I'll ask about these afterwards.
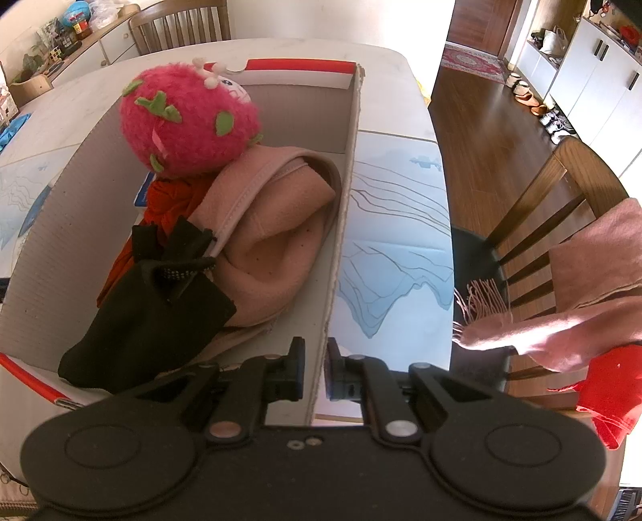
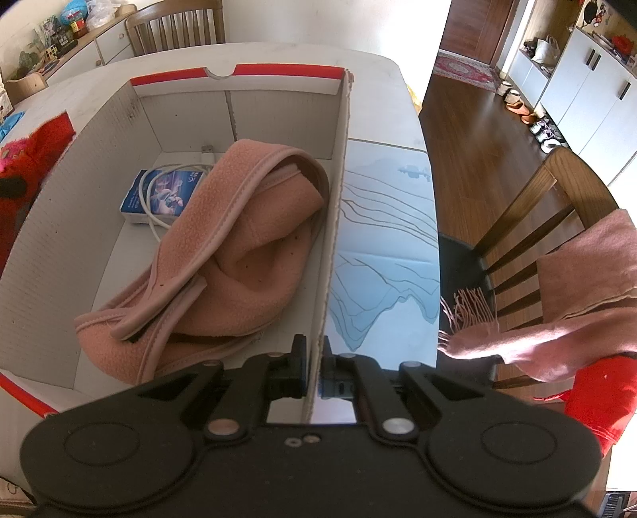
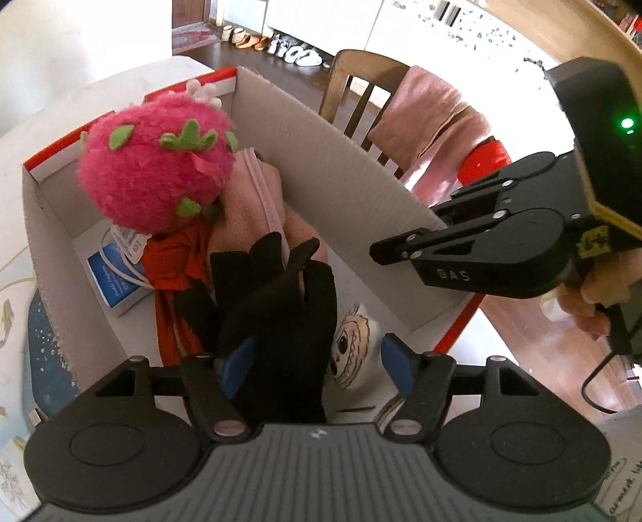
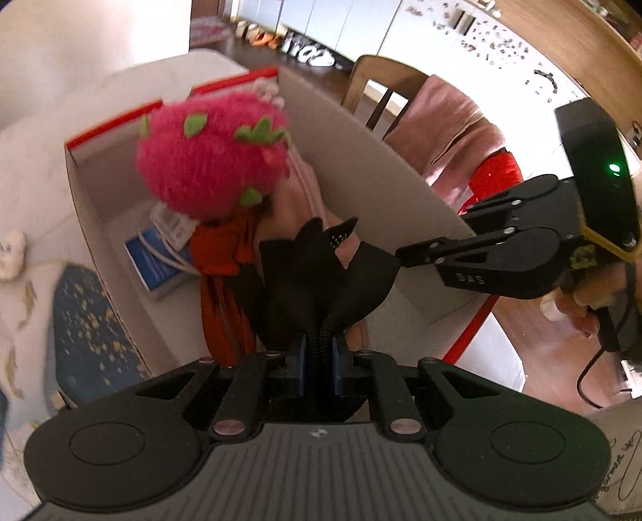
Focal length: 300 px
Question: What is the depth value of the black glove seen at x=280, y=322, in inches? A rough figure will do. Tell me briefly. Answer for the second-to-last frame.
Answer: Close to 7 inches.

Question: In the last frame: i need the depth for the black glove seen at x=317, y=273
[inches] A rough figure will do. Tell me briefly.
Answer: Close to 7 inches.

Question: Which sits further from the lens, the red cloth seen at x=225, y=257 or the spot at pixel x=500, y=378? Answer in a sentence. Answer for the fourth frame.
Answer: The spot at pixel x=500, y=378 is more distant.

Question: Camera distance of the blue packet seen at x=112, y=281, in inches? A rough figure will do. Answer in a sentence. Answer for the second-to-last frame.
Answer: The camera is 7 inches from the blue packet seen at x=112, y=281.

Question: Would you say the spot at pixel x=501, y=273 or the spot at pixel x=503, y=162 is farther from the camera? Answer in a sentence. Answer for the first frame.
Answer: The spot at pixel x=503, y=162 lies farther out.

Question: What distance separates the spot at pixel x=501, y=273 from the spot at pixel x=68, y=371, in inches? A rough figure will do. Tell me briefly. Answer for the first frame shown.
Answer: Close to 29 inches.

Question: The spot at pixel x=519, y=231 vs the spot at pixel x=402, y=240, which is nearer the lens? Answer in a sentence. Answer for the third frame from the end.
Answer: The closer one is the spot at pixel x=402, y=240.

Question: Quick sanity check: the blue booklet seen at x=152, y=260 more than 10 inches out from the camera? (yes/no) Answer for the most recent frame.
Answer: no

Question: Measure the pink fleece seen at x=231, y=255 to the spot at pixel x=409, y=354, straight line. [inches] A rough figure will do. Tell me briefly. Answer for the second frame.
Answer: About 6 inches, straight-line.

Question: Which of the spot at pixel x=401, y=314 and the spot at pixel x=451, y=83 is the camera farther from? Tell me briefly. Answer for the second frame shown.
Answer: The spot at pixel x=451, y=83.

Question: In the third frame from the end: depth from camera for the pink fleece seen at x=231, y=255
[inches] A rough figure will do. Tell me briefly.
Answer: Depth: 7 inches.

